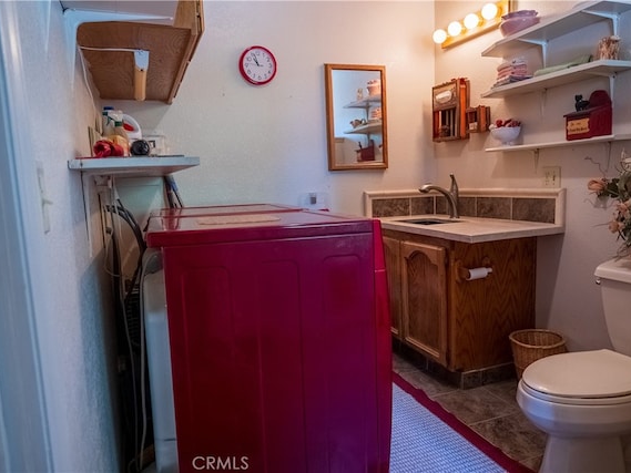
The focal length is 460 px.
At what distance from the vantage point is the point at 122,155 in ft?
4.51

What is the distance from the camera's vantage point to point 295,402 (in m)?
1.14

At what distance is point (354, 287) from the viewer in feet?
3.79

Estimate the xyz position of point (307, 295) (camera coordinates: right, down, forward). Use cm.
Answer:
(-2, 14, 112)

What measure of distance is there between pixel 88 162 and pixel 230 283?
0.45 meters

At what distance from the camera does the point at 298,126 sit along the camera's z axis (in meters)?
2.91

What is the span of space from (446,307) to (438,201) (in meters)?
1.12

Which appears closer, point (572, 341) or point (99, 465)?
point (99, 465)

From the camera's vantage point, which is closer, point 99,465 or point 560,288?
point 99,465

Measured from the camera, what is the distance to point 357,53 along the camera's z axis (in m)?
2.98

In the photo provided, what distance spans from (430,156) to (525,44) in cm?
100

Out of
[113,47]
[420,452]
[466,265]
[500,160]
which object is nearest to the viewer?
[113,47]

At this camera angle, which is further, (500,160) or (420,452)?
(500,160)

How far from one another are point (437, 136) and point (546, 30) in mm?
984

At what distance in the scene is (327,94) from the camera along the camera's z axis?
293 cm

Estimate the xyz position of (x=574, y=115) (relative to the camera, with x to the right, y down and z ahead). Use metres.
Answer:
(1.20, -0.56, 2.10)

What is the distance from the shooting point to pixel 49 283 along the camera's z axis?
0.71 metres

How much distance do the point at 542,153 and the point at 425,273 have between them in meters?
0.88

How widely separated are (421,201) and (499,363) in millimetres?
1251

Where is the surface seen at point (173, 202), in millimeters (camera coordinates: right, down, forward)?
(-796, -193, 2580)

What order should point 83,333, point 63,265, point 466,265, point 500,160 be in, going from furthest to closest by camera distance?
point 500,160, point 466,265, point 83,333, point 63,265

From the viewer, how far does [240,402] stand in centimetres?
111

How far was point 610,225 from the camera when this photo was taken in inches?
71.6
